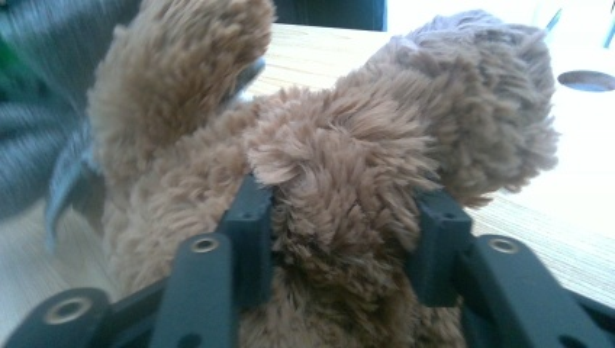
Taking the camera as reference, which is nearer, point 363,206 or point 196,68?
point 363,206

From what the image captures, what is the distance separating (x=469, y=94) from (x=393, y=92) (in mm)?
20

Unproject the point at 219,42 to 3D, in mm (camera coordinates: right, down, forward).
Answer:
(-32, -48, 114)

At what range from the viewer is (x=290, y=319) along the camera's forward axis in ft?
0.274

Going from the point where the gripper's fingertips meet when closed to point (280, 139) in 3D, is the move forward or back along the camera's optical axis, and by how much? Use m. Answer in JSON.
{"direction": "back", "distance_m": 0.022}

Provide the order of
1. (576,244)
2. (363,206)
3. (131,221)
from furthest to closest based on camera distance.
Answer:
(576,244) > (131,221) > (363,206)

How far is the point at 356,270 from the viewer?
83mm

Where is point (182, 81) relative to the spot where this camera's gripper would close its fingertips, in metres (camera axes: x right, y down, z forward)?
(-0.054, -0.040, 0.002)

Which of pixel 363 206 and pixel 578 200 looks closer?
pixel 363 206

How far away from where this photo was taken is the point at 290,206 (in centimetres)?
8.4

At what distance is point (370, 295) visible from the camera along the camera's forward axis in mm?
84

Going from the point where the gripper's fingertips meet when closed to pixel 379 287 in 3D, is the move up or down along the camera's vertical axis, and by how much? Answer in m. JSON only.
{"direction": "down", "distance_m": 0.024}

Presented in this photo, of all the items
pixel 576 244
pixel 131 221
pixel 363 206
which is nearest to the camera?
pixel 363 206

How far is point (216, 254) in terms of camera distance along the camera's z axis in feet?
0.215

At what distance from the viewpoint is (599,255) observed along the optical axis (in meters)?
0.180

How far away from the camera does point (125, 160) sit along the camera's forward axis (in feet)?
0.389

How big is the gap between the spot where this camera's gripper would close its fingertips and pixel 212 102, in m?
0.060

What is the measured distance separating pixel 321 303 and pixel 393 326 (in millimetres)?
22

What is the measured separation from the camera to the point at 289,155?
8.7cm

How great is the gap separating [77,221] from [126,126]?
21.6 cm

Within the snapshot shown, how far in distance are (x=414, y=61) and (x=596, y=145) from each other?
0.252m

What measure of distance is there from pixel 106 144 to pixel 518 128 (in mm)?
138

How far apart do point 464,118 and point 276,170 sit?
0.054m

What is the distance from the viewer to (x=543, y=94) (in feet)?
0.277

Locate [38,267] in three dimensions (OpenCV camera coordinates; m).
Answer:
(-0.208, 0.073, 0.243)

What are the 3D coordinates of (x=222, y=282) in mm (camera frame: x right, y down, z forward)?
(-16, 20, 58)

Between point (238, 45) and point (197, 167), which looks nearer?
point (197, 167)
